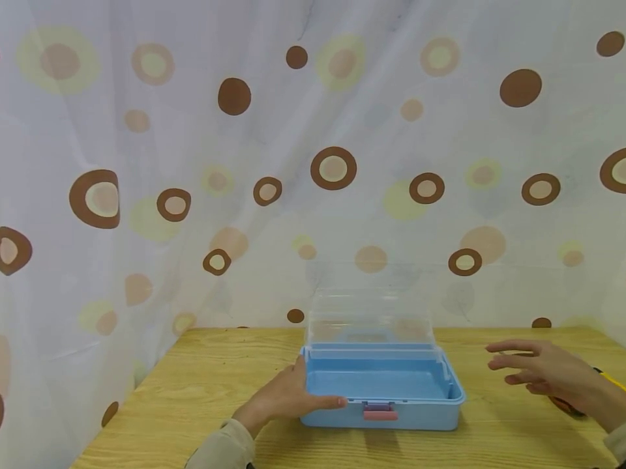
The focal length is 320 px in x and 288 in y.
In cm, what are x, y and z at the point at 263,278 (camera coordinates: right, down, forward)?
(-12.1, 12.0, 78.9)

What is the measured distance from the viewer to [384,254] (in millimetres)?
749

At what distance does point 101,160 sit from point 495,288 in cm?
84.0

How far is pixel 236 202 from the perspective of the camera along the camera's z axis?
0.72 metres

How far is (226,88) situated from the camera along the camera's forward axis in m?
0.62

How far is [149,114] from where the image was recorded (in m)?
0.59

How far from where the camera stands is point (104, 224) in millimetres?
512

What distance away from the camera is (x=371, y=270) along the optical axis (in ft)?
2.49

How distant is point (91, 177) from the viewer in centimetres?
49.8

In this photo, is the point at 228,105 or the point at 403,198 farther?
the point at 403,198

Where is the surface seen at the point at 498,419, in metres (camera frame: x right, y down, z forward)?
(0.297, 0.329, 0.513)

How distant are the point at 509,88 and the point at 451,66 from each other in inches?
4.77

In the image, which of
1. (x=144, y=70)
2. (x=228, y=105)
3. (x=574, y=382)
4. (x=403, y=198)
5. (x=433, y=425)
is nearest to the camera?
(x=574, y=382)

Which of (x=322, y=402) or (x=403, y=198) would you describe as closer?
(x=322, y=402)

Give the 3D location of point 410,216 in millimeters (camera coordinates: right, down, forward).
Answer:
(219, -46, 721)

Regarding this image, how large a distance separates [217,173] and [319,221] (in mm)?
249

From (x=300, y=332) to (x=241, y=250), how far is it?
0.872ft

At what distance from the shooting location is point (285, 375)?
0.51 metres

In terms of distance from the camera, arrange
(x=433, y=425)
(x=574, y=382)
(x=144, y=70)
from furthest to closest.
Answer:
(x=144, y=70)
(x=433, y=425)
(x=574, y=382)

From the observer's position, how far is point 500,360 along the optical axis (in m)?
0.48

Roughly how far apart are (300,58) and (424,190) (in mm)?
386

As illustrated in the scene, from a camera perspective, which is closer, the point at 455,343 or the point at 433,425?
the point at 433,425

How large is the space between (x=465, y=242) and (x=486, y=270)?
0.09m
